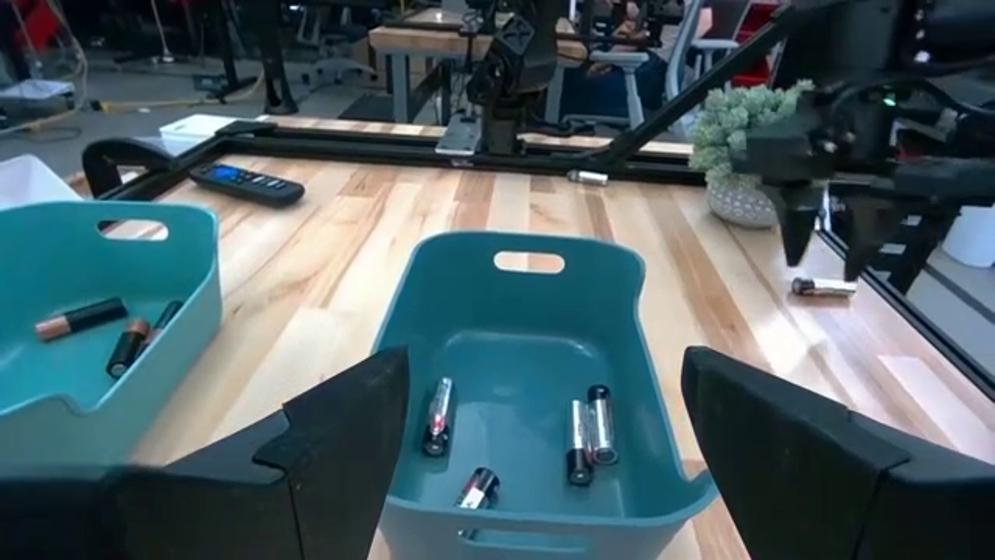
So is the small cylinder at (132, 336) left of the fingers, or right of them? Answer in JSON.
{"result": "left"}

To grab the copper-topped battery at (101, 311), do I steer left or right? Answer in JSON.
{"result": "left"}

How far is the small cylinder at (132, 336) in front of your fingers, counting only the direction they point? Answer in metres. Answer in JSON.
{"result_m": 0.197}

